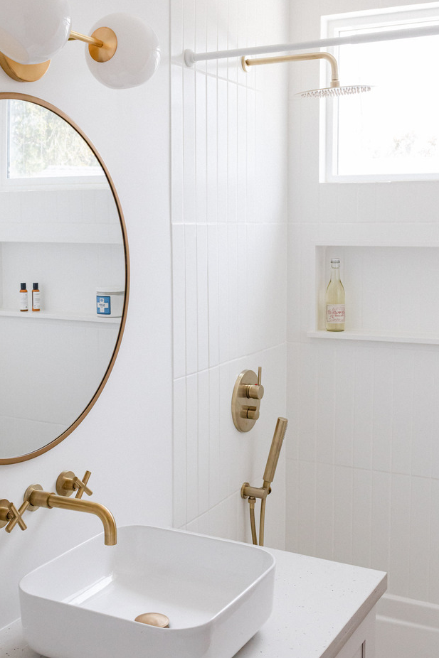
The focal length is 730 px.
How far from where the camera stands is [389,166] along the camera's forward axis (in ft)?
7.86

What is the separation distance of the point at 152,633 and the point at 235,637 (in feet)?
0.55

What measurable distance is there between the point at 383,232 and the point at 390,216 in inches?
2.2

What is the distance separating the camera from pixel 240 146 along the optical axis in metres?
2.10

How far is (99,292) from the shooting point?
4.80 ft

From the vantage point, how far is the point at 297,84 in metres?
2.42

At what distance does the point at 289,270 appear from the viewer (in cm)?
249

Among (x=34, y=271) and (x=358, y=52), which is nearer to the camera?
(x=34, y=271)

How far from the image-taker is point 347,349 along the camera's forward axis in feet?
7.94

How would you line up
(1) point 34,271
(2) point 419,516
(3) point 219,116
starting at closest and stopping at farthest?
(1) point 34,271
(3) point 219,116
(2) point 419,516

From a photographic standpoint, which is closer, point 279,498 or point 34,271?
point 34,271

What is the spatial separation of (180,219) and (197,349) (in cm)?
35

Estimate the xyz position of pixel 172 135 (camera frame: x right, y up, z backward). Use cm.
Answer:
(-11, 47, -174)

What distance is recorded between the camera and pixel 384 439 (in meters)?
2.39

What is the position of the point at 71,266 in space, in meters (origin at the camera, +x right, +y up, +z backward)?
(-0.28, 0.12, -1.37)

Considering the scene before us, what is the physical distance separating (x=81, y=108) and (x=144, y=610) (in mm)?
978

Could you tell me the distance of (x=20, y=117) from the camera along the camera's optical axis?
1.24m

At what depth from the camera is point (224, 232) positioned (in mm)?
2023

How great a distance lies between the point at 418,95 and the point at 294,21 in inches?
19.0

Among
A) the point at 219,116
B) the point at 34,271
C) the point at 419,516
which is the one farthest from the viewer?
the point at 419,516

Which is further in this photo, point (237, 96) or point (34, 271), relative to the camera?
point (237, 96)

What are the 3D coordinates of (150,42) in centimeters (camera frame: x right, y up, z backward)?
(-12, 50, -125)

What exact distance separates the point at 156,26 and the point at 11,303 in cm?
80
